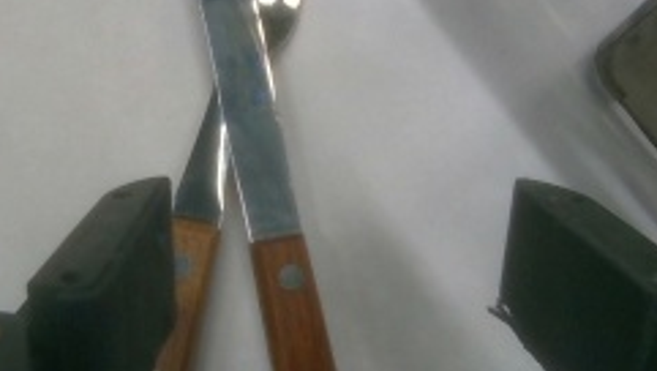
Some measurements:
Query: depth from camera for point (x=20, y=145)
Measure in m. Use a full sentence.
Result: The distance between the lens and point (x=20, y=145) is 0.152 meters.
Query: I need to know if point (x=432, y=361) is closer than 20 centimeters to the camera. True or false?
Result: True
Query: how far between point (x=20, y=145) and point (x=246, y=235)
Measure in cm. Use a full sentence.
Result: In the real scene, point (x=20, y=145) and point (x=246, y=235) are separated by 6.6 centimeters, point to point.
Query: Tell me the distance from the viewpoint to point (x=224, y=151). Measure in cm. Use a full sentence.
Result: In this image, the depth of point (x=224, y=151) is roughly 14.6 centimeters.
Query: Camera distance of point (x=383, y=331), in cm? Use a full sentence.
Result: Point (x=383, y=331) is at a depth of 14.7 centimeters.
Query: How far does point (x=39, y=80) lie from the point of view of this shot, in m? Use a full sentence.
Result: Looking through the camera, point (x=39, y=80) is about 0.155 meters away.
